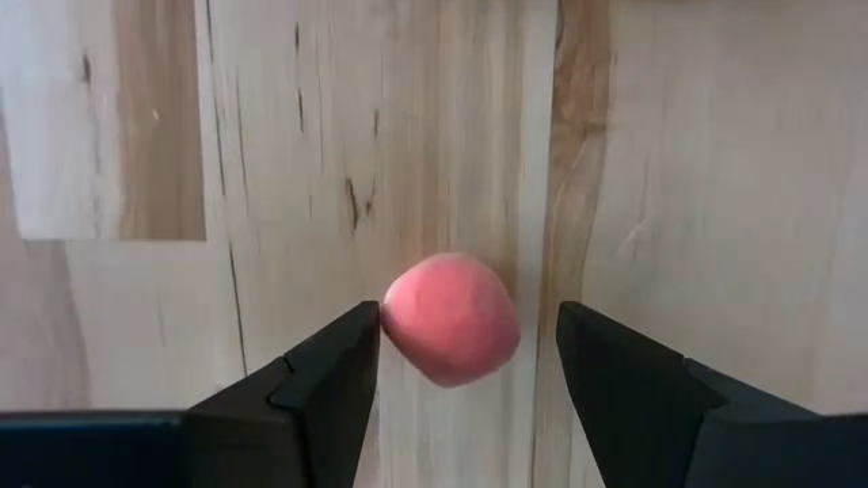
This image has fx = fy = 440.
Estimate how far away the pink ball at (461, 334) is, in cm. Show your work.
Physical size ≈ 3.2 cm
Edge pixels: (416, 266), (487, 373)
Size in pixels = √((487 − 416)² + (373 − 266)²) = 128 px
Distance from the camera = focal length × physical size / size in pixels = 440 × 3.2 / 128 = 11.0 cm
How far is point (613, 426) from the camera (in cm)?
8.0
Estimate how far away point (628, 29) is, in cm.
11.6
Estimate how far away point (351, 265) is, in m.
0.118
